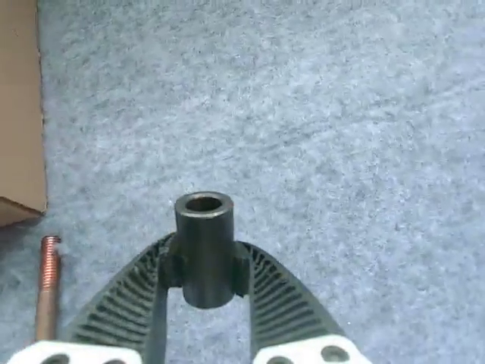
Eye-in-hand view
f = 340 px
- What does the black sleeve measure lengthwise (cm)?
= 3.8
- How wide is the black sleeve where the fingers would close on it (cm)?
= 2.1
